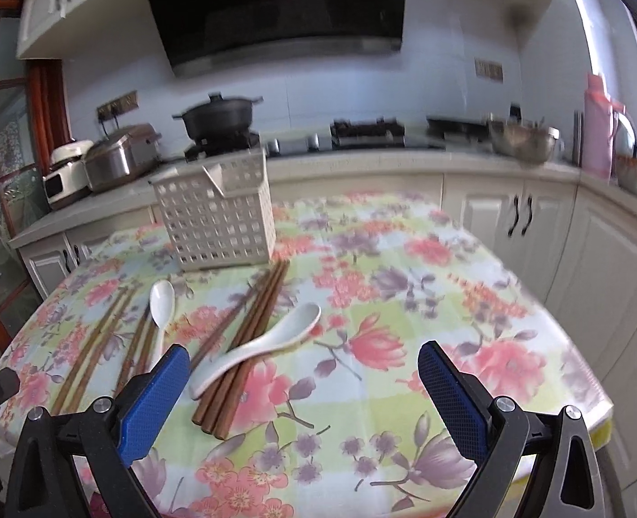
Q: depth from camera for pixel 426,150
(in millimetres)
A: around 622 millimetres
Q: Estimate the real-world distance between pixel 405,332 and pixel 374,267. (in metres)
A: around 0.122 metres
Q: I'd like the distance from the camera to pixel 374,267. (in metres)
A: around 0.357 metres
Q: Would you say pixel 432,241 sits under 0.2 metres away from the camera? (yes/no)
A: no
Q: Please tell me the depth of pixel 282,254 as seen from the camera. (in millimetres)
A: around 409 millimetres
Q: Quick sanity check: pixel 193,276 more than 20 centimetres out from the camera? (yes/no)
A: yes
